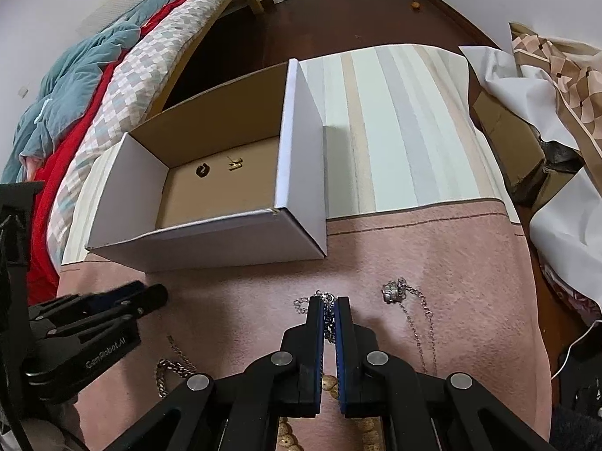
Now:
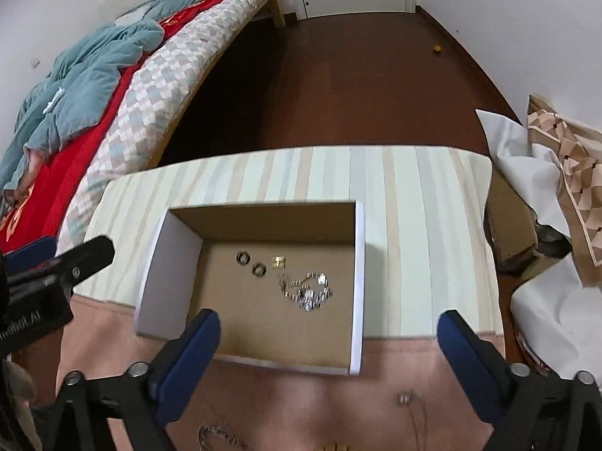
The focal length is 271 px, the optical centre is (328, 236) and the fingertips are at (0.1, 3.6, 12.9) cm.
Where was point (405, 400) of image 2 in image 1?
[396, 295]
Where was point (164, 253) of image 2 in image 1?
[123, 173]
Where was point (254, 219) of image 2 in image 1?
[202, 118]
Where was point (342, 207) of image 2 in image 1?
[277, 70]
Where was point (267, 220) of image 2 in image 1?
[214, 115]
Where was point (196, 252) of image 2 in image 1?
[160, 178]
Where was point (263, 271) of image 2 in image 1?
[220, 175]
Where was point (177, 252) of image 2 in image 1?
[137, 173]
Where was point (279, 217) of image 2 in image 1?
[223, 106]
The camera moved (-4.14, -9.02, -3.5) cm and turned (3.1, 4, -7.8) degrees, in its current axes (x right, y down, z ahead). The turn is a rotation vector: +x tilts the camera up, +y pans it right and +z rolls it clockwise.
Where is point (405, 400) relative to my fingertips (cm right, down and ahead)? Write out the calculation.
In image 1: (396, 295)
Lens distortion: too large to triangulate
Depth ≈ 19.0 cm
Right of the camera ≈ 6.5 cm
Down from the camera ≈ 13.8 cm
From the fingertips = (right, down, depth) - fingertips = (6.5, 13.8, 19.0) - (0.1, 3.6, 12.9) = (6.4, 10.2, 6.1) cm
Between the fingers? no
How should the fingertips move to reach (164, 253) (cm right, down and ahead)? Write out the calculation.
In image 1: (123, 173)
Lens distortion: too large to triangulate
Depth ≈ 21.6 cm
Right of the camera ≈ -15.0 cm
Down from the camera ≈ 1.6 cm
From the fingertips = (right, down, depth) - fingertips = (-15.0, 1.6, 21.6) - (0.1, 3.6, 12.9) = (-15.1, -2.0, 8.7) cm
Between the fingers? no
